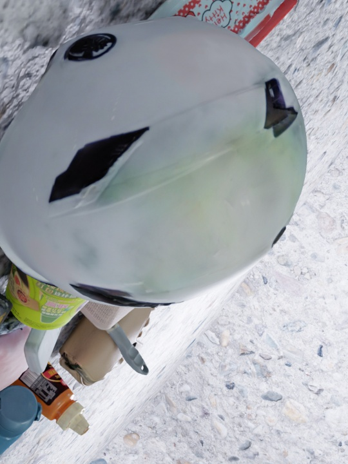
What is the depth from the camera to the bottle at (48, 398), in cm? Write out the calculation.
Edge pixels: (26, 370), (88, 429)
True span across the view ~ 11.7 cm
Span in the image = sqrt((88 - 26)**2 + (429 - 370)**2) = 86 px
Focal length ~ 590 px
Distance = focal length * true span / span in the image = 590 * 11.7 / 86 = 80.3 cm
